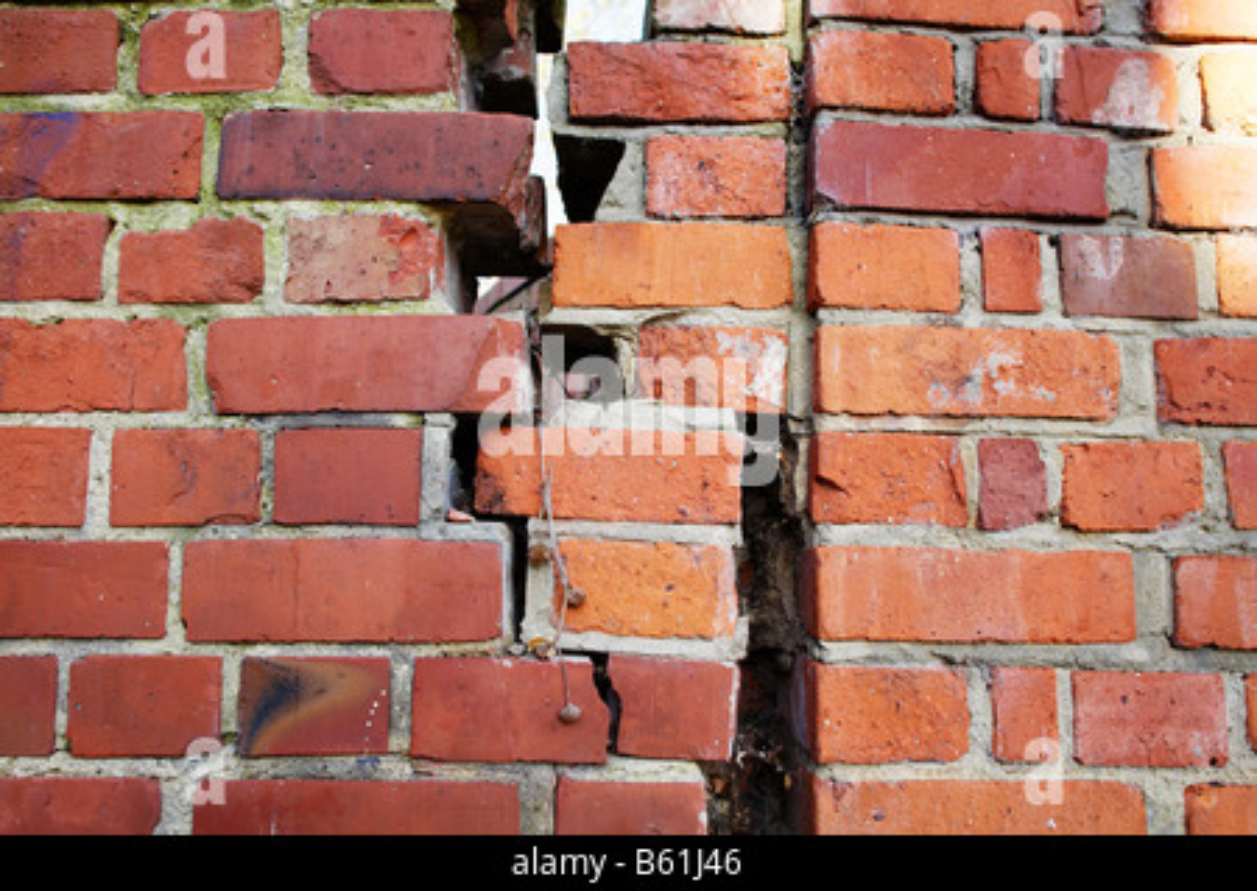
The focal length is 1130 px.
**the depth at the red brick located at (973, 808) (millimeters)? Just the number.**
744

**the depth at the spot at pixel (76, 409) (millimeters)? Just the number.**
769

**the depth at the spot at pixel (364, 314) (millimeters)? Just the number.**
780

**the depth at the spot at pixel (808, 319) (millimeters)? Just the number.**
793

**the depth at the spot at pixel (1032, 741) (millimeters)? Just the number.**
752

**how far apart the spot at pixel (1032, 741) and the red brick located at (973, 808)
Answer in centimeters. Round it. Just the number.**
6

